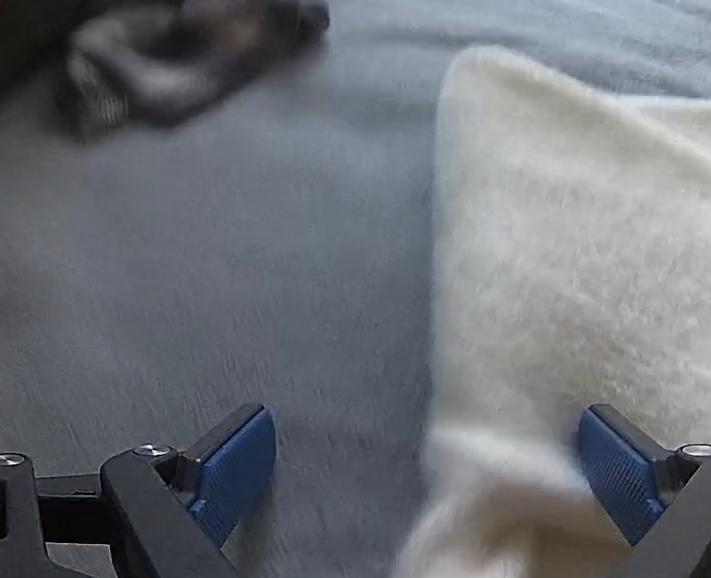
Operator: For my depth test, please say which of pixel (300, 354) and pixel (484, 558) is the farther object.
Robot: pixel (300, 354)
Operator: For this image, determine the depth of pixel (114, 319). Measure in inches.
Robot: 8.1
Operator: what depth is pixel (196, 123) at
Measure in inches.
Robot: 11.7
